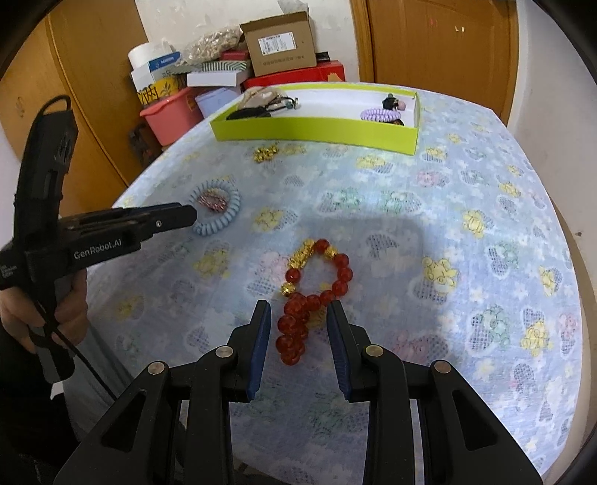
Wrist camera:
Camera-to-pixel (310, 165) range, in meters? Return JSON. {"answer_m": 0.218}
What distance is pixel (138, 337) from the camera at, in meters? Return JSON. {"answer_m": 0.137}
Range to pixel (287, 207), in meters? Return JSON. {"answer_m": 0.188}
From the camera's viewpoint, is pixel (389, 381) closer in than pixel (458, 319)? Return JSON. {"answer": true}
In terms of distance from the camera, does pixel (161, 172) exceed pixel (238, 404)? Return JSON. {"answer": true}
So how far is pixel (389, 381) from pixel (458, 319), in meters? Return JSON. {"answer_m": 0.084}
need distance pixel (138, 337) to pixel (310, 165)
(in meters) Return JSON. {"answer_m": 0.220}
